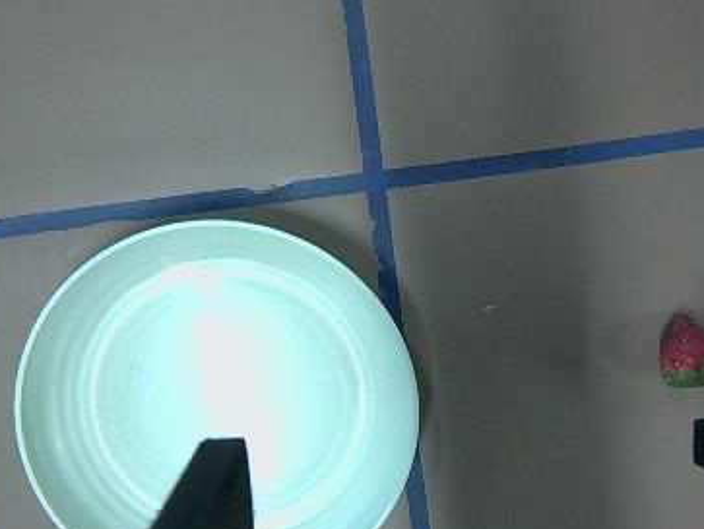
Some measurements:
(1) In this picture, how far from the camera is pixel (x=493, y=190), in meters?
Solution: 0.46 m
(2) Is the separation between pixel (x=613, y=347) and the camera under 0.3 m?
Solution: nope
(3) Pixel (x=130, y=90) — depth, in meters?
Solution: 0.46 m
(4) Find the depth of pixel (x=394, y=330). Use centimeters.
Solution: 45 cm
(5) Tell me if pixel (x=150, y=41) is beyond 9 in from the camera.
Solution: yep
